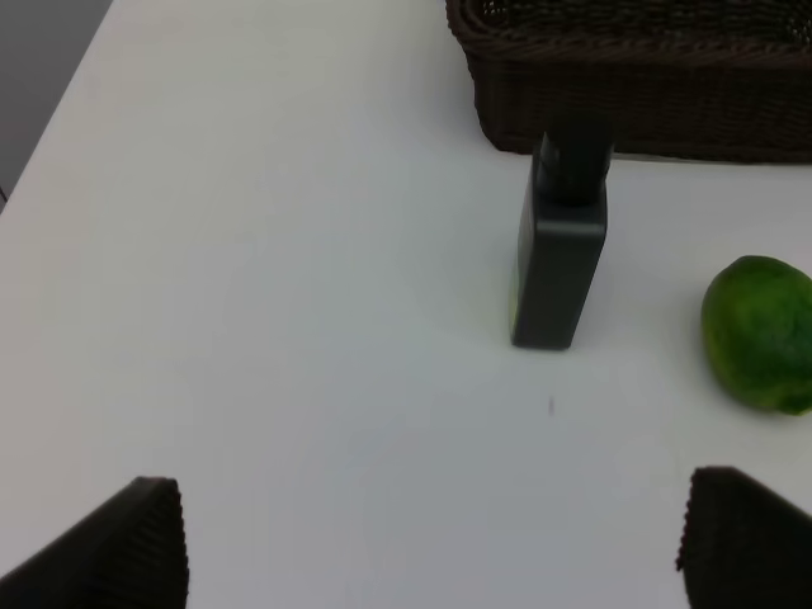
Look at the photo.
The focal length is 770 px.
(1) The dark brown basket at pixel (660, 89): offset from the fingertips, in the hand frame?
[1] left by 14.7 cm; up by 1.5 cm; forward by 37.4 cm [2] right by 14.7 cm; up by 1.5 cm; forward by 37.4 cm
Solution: [2] right by 14.7 cm; up by 1.5 cm; forward by 37.4 cm
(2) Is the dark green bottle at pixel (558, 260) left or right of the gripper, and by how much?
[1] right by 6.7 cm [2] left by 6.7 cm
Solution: [1] right by 6.7 cm
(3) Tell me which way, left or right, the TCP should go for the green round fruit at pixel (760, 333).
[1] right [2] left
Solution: [1] right
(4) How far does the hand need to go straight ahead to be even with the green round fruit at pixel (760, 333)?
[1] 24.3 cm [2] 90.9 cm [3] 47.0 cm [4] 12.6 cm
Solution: [1] 24.3 cm
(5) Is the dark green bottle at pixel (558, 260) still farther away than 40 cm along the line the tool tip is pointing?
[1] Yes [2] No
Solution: [2] No
